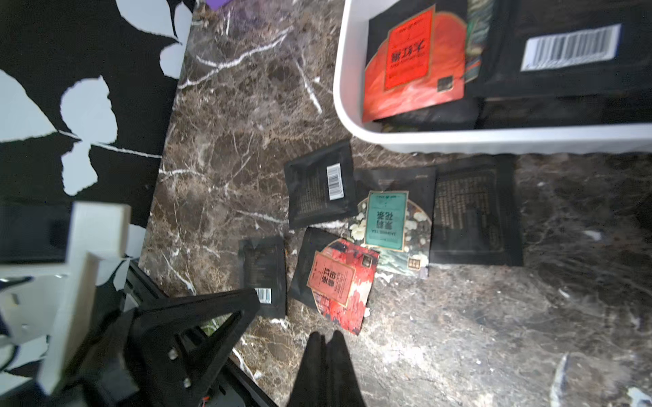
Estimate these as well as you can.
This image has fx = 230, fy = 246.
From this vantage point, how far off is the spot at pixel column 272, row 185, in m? 0.298
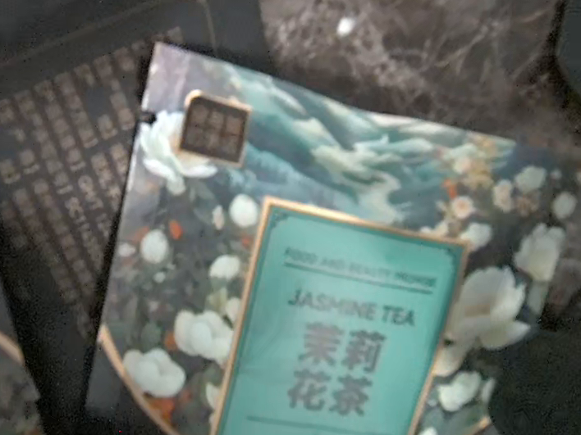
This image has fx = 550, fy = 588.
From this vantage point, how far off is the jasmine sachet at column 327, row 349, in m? 0.098
